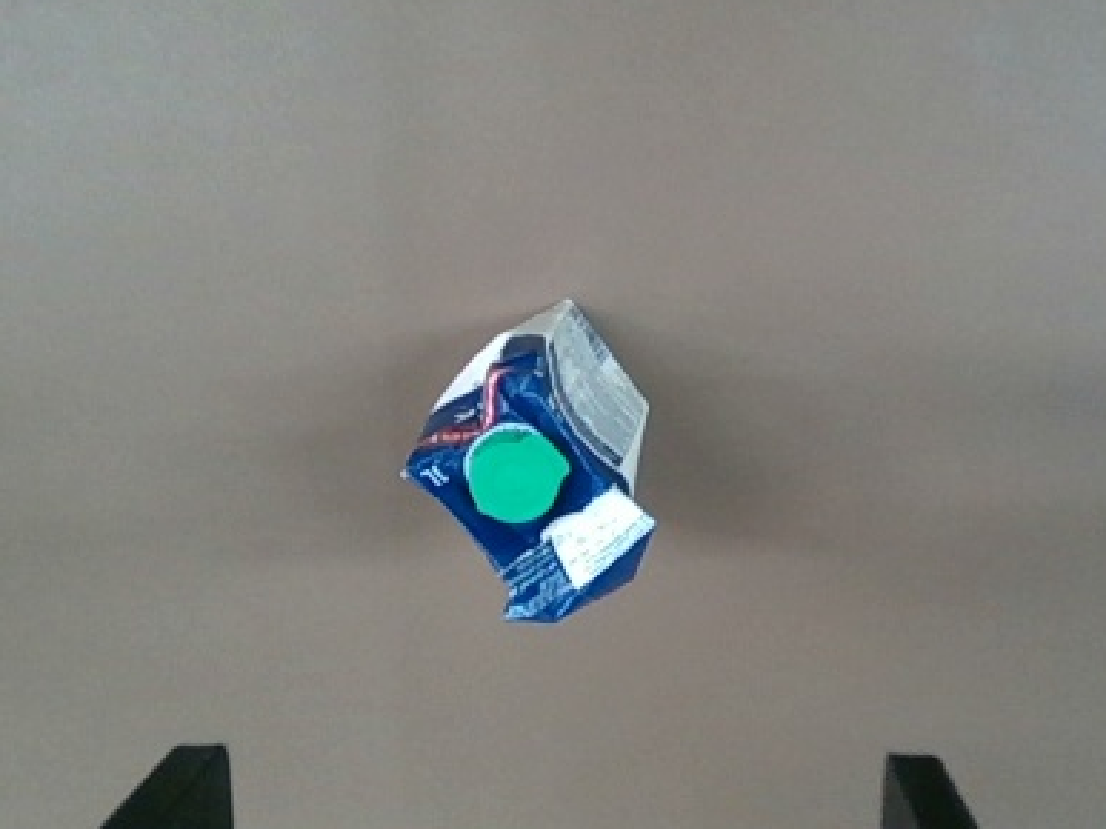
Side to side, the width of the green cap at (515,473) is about 3.3 centimeters.
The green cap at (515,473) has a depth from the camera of 37.7 centimeters.
